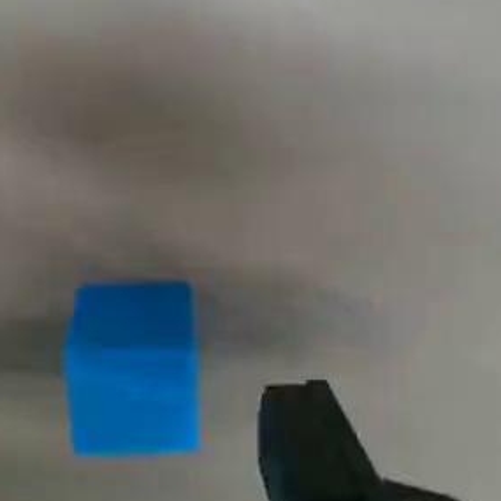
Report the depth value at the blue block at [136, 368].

175 mm

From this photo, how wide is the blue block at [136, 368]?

35 mm

